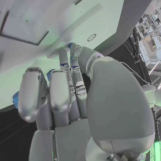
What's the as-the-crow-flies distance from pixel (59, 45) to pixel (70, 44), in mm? roughly 20 millimetres
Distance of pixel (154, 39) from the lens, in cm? roughly 187.6 centimetres
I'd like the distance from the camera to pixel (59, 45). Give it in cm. roughly 11.8 centimetres
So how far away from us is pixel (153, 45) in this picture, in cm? roughly 201.2 centimetres
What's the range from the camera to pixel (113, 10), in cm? roughly 10.6 centimetres
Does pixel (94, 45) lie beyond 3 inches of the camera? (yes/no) yes
